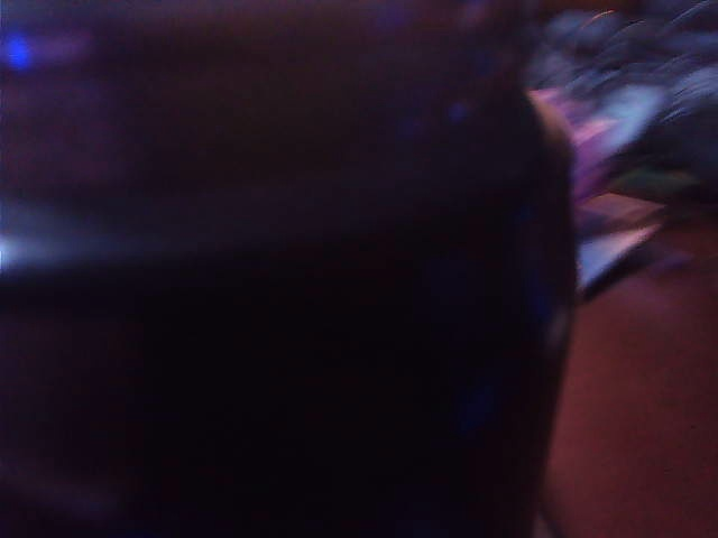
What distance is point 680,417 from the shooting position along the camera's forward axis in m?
0.25

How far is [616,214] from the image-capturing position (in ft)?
1.37

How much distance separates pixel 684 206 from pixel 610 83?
8.63 inches

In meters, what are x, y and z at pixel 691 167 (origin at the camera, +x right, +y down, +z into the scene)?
(0.277, -0.085, 0.436)

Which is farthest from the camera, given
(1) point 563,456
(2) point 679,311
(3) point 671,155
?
(3) point 671,155

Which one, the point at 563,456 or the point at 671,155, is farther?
the point at 671,155

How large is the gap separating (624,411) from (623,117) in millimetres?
434

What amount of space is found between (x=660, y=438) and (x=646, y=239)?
8.06 inches

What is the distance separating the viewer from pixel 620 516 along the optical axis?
207 mm

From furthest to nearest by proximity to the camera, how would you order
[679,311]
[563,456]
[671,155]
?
[671,155]
[679,311]
[563,456]

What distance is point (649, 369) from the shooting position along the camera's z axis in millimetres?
277

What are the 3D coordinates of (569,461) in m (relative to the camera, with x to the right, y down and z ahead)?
(0.092, 0.087, 0.230)

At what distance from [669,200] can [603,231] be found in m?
0.12

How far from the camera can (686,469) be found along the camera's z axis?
0.734 ft

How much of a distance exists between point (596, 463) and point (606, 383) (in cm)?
5.4

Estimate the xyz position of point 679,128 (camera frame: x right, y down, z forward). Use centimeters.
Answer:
(35.9, -15.9, 58.6)

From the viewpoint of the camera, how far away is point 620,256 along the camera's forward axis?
36.6 centimetres

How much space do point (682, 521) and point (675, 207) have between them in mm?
313

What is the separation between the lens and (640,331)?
306mm

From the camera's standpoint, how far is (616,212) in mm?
426

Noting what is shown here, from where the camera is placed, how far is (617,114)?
0.58 metres

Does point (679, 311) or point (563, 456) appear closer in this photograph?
point (563, 456)
